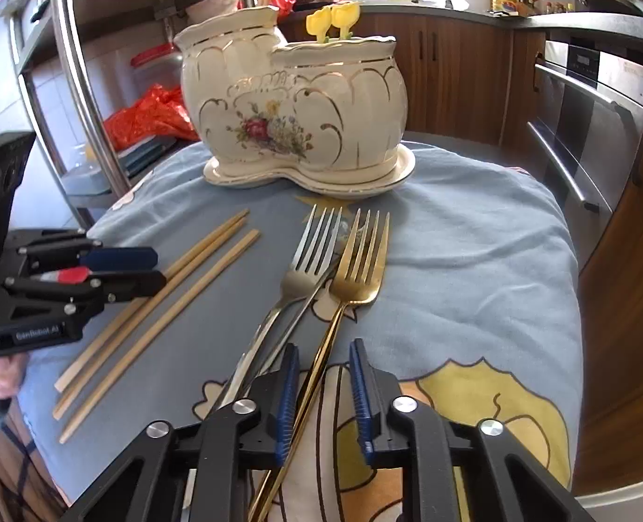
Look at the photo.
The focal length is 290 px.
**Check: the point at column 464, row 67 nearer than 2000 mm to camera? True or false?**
true

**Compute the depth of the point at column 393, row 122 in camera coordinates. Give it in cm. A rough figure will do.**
17 cm

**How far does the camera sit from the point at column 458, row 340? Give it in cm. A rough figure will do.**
12 cm

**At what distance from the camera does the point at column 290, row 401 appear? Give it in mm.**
85 mm

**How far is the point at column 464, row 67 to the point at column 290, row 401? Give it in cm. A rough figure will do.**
152 cm

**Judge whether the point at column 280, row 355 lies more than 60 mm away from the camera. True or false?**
true

